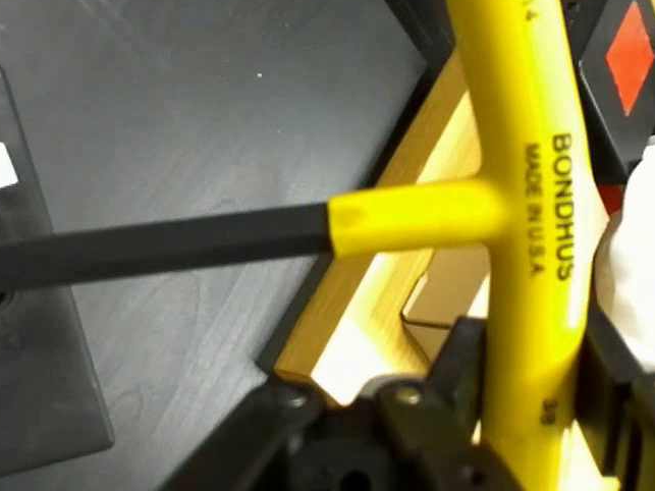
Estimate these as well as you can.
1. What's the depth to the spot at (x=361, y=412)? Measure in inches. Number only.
4.8
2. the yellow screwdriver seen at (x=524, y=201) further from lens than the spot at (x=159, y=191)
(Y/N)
N
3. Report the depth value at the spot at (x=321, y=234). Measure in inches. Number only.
5.3
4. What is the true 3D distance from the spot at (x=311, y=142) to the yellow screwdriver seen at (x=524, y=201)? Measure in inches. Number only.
10.0
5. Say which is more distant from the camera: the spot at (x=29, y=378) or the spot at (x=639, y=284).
spot at (x=639, y=284)
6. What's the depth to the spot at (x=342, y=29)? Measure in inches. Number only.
15.4
